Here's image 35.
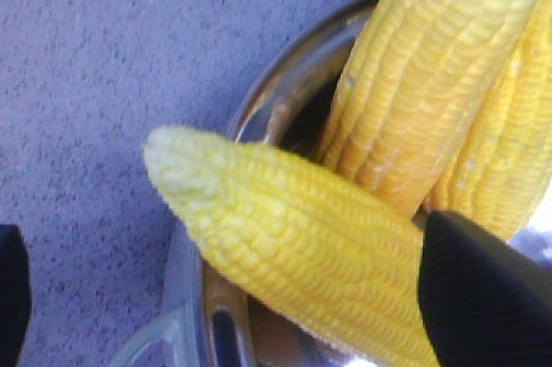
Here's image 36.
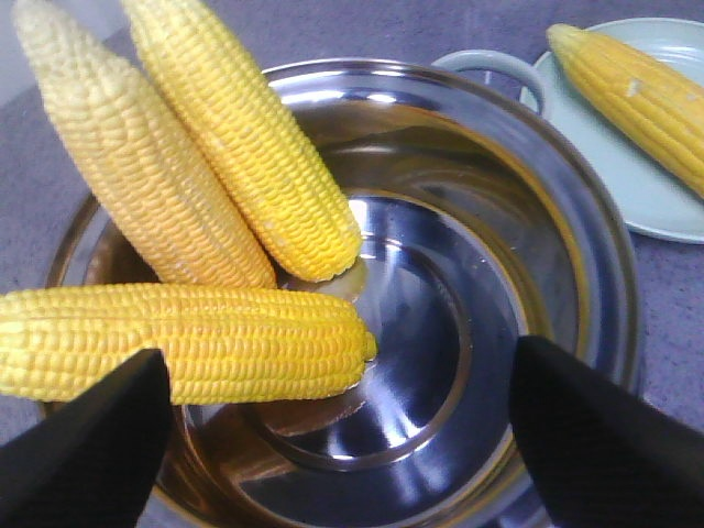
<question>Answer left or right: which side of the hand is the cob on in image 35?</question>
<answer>right</answer>
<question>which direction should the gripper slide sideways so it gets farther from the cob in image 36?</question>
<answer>right</answer>
